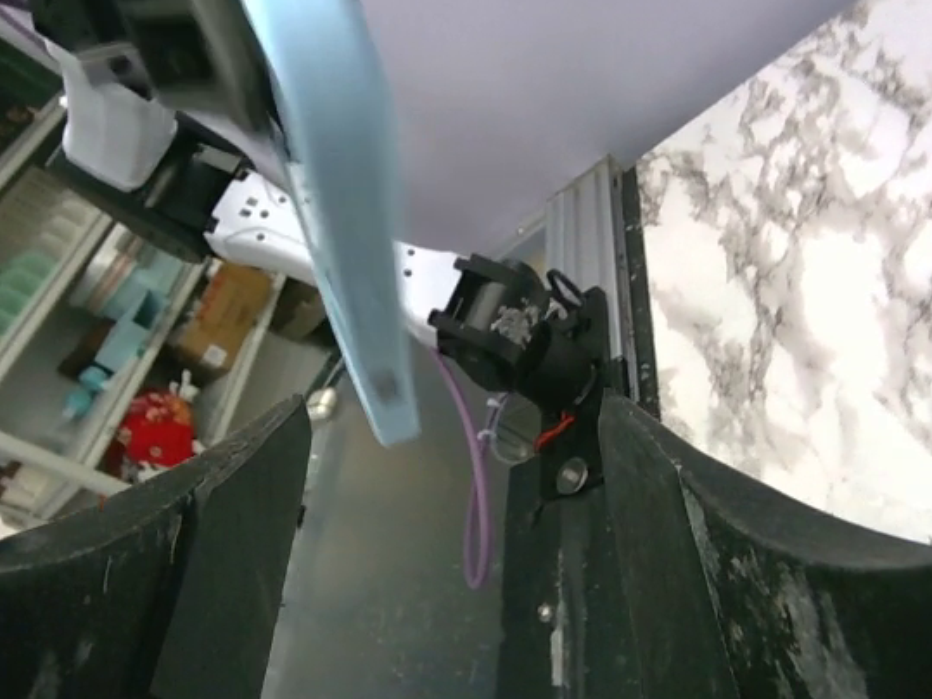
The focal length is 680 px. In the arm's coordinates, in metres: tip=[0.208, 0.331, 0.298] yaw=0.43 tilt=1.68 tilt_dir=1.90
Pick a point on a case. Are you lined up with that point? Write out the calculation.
Case: at (319, 146)
Where the gripper would land if lowered straight down: (454, 411)
Gap right in the image ≈ 0.040 m (measured in the arm's xy plane; from this camera angle, the point appears left of the landing spot)
Gap up in the image ≈ -0.018 m (measured in the arm's xy plane; from this camera angle, the point appears above the landing spot)
Image right, in the arm's axes = (cos(yaw), sin(yaw)) = (cos(0.43), sin(0.43)) = (0.909, 0.417)
Image up, in the arm's axes = (-sin(yaw), cos(yaw)) = (-0.417, 0.909)
Move = gap right × image right + gap up × image up = 0.040 × (0.909, 0.417) + (-0.018) × (-0.417, 0.909) = (0.044, 0.000) m
Target = tip + move = (0.208, 0.331) + (0.044, 0.000) = (0.252, 0.331) m
Distance to move = √(0.044² + 0.000²) = 0.044 m
Lined up (within 0.02 m)? 0.044 ≥ 0.02, so no
